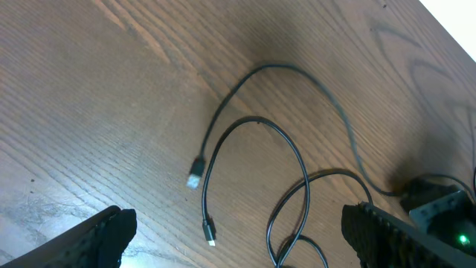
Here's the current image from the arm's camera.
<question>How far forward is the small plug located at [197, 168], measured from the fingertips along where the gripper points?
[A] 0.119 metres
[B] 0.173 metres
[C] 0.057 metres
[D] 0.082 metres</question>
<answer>B</answer>
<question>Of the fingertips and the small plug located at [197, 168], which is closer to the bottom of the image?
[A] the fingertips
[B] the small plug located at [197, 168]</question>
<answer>A</answer>
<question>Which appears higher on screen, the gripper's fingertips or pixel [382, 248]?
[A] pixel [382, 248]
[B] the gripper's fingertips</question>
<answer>B</answer>
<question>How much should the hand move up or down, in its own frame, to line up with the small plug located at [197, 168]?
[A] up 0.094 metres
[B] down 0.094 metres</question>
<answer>B</answer>
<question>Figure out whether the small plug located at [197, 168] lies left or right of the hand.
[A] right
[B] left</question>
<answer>B</answer>
